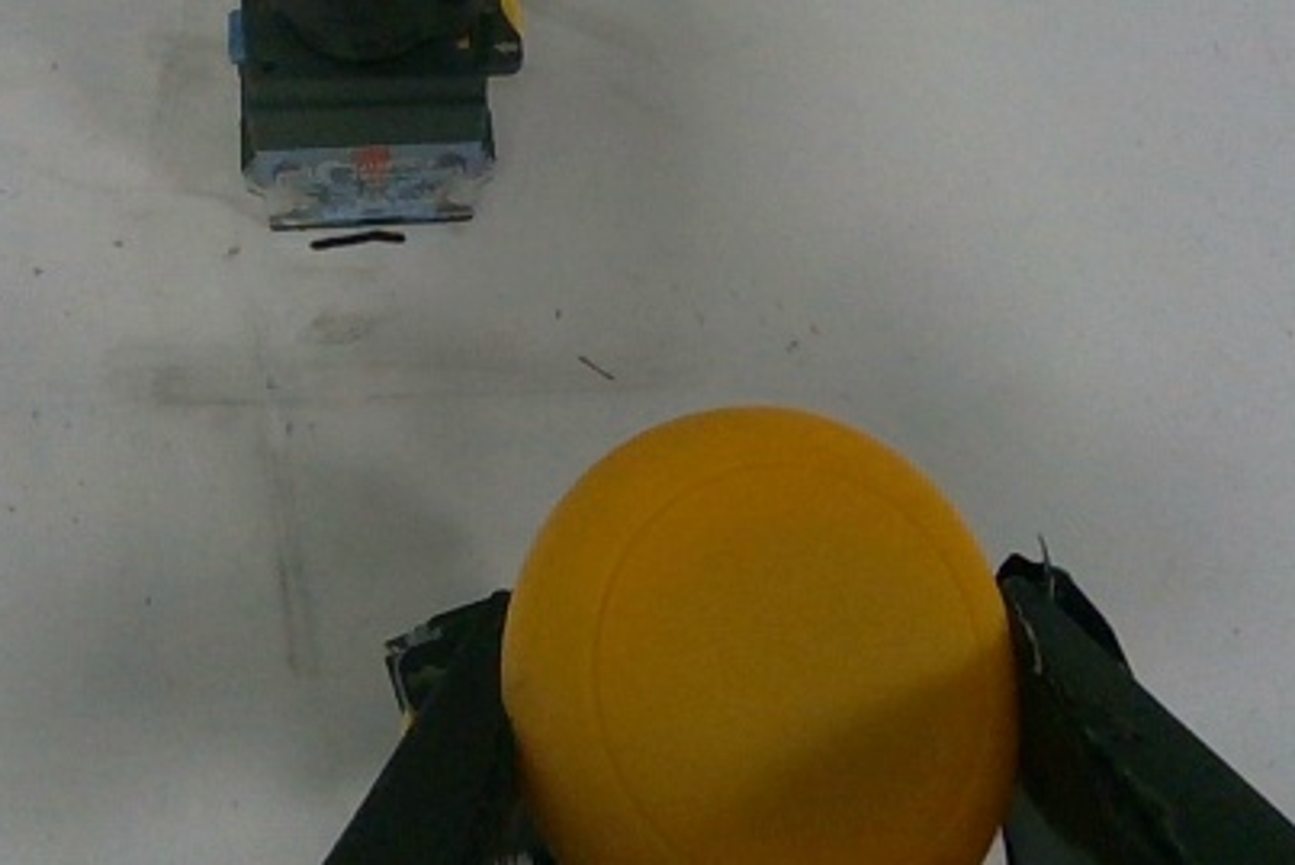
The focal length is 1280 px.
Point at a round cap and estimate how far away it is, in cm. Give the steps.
Location: (763, 660)
Endpoints: (506, 694), (1013, 694)
Apparent span = 1013 - 506 = 507 px
Real span ≈ 3.4 cm
Distance = focal length · real span / apparent span = 1280 · 3.4 / 507 = 8.6 cm
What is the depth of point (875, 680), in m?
0.086
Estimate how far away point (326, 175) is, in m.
0.188
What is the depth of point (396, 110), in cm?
17.6
